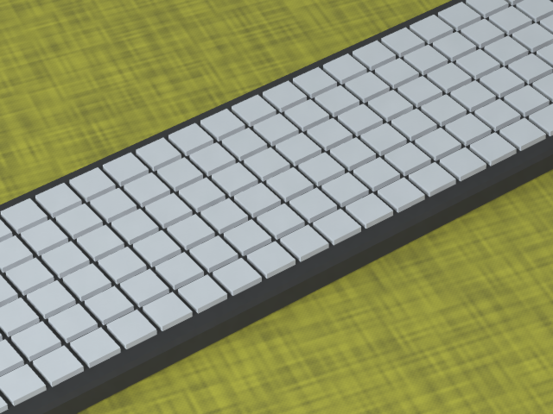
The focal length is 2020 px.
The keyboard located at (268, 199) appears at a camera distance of 0.961 m.
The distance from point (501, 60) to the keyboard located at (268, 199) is 0.161 m.
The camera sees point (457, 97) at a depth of 1.017 m.
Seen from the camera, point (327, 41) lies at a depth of 1.082 m.
